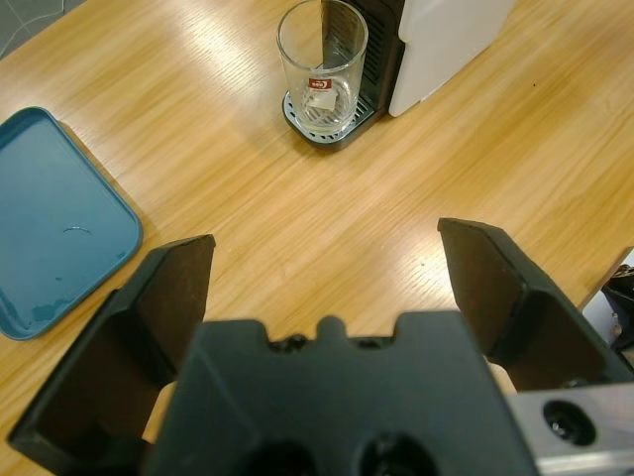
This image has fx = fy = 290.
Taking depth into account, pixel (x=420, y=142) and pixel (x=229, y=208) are 22.4 centimetres apart.
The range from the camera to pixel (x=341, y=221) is 31.0 centimetres.
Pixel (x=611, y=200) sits 31.3 centimetres from the camera.
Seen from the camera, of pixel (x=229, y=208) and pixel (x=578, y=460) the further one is pixel (x=229, y=208).
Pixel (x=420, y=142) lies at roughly 33.0 centimetres from the camera.
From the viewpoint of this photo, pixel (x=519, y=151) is 32.7 centimetres away.
